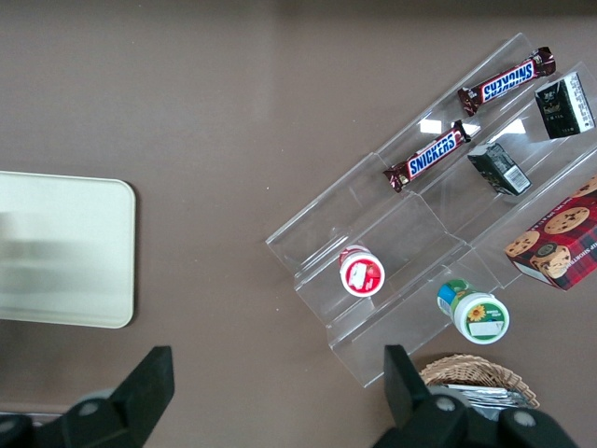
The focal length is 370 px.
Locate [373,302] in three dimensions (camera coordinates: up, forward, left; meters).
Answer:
(-0.123, 0.559, -0.105)

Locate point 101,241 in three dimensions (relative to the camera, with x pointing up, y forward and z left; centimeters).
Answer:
(-3.4, 63.0, 34.4)

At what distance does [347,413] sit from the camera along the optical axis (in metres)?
0.650

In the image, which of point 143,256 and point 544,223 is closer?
point 544,223

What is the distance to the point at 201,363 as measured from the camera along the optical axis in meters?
0.653

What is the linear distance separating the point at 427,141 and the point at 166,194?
1.420ft

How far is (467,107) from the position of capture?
540 millimetres

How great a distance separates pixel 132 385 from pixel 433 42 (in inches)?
24.15

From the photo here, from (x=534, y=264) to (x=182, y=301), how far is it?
52.6 centimetres

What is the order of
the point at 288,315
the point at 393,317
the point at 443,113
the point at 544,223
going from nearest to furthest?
1. the point at 544,223
2. the point at 393,317
3. the point at 443,113
4. the point at 288,315

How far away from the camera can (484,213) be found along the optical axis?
0.586m

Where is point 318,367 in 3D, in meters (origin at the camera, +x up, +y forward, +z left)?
(-0.253, 0.642, -0.025)

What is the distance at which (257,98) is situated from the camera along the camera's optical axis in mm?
590

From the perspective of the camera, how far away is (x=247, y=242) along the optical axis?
62.0 centimetres

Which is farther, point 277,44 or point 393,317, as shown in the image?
point 277,44

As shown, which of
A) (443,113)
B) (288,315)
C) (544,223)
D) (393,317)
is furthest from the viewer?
(288,315)

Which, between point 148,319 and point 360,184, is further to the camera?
point 148,319

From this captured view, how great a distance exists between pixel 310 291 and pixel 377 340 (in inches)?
4.97

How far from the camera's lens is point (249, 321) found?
636mm

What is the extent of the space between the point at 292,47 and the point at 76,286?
1.771 feet

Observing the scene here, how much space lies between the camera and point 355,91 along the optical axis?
0.583m

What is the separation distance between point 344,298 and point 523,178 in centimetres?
30.5

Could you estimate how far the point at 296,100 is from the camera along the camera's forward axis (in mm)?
587
